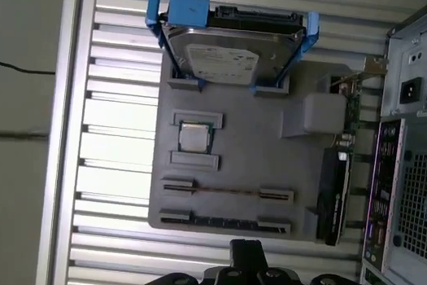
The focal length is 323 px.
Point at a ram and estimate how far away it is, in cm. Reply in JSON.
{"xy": [227, 189], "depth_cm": 36.6}
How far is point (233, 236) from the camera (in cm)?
36.9
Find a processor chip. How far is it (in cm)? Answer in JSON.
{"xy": [194, 138], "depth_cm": 35.8}
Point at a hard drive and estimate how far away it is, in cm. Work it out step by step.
Pixel: (231, 53)
Edge pixels: (158, 37), (302, 55)
Span in the image = √((302 - 158)² + (55 - 37)²) = 145 px
Real span ≈ 11.0 cm
Depth = focal length · real span / span in the image = 323 · 11.0 / 145 = 24.5 cm
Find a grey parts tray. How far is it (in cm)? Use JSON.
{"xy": [239, 156], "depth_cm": 36.6}
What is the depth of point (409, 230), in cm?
28.9
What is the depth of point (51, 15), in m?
1.157
